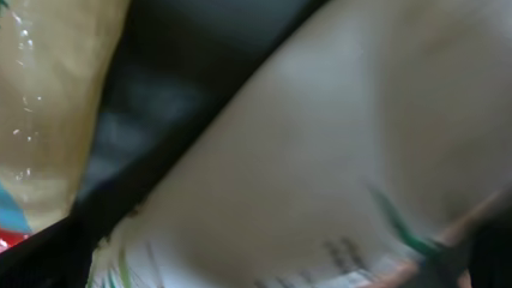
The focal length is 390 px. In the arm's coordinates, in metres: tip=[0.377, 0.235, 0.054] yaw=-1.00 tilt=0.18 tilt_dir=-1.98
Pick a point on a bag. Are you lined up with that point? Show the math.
Bag: pixel (12, 49)
Where the gripper would land: (269, 237)
Offset right in the picture ~ -0.046 m
Offset up in the picture ~ 0.049 m
Picture right, in the arm's axes = (cos(yaw), sin(yaw)) = (cos(-1.00), sin(-1.00)) = (0.540, -0.841)
Picture up, in the arm's axes = (-sin(yaw), cos(yaw)) = (0.841, 0.540)
Move = offset right * picture right + offset up * picture up = -0.046 * (0.540, -0.841) + 0.049 * (0.841, 0.540) = (0.016, 0.065) m
New position = tip + move = (0.377, 0.235) + (0.016, 0.065) = (0.393, 0.300) m
Length of the move = sqrt(0.016**2 + 0.065**2) = 0.067 m
Lined up (within 0.02 m)? 0.067 >= 0.02, so no
